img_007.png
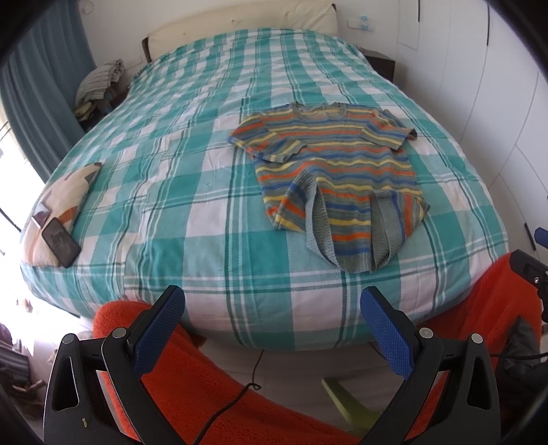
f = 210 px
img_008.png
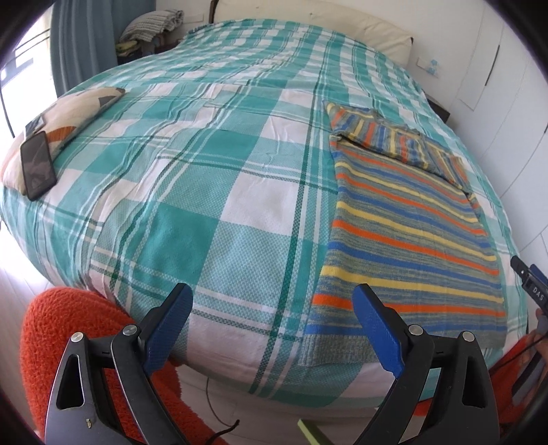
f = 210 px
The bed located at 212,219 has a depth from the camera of two hundred fourteen millimetres.
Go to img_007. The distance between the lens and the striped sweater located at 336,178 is three hundred seventy millimetres.
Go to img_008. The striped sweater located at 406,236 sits two hundred twenty-eight millimetres from the camera.
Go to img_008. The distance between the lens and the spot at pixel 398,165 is three hundred eighteen millimetres.
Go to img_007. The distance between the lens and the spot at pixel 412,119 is four hundred seventy-nine millimetres.
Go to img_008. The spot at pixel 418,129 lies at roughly four hundred fifty-two millimetres from the camera.
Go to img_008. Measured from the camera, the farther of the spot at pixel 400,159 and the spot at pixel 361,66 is the spot at pixel 361,66.
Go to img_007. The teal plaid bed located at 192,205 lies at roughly three hundred ninety-three millimetres from the camera.
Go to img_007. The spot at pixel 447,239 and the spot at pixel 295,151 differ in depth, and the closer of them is the spot at pixel 447,239.
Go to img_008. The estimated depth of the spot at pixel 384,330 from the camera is seventy-one millimetres.
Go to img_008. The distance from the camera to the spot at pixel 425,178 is three hundred fifteen millimetres.
